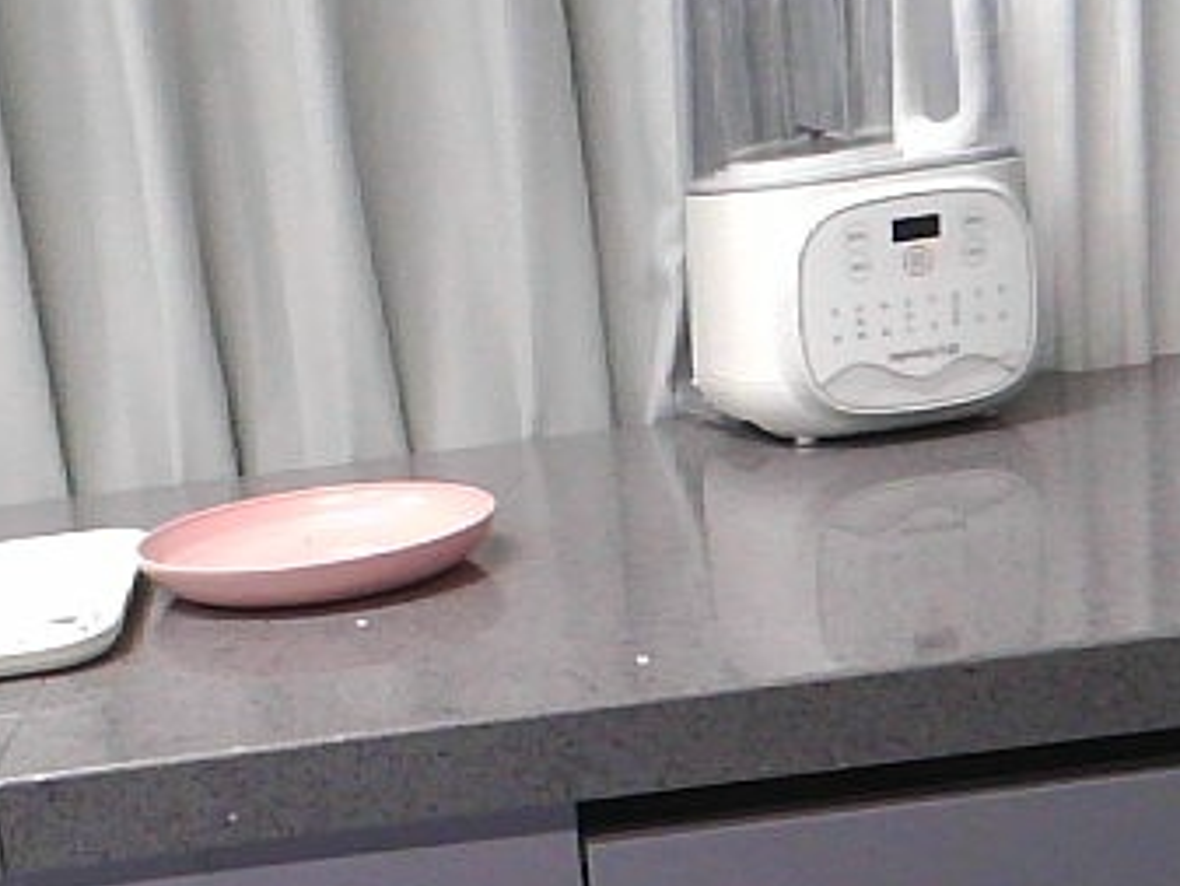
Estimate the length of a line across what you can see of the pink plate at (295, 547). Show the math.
True span ≈ 17.5 cm
Opposite edges: (145, 569), (489, 520)
Span in the image = √((489 - 145)² + (569 - 520)²) = 347 px
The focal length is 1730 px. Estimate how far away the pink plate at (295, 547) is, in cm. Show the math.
Depth = focal length · true span / span in the image = 1730 · 17.5 / 347 = 87.2 cm
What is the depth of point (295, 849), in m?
0.675
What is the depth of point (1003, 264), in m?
1.019
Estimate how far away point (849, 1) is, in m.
1.076
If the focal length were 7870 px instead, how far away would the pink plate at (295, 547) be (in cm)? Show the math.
Depth = focal length · true span / span in the image = 7870 · 17.5 / 347 = 396.9 cm
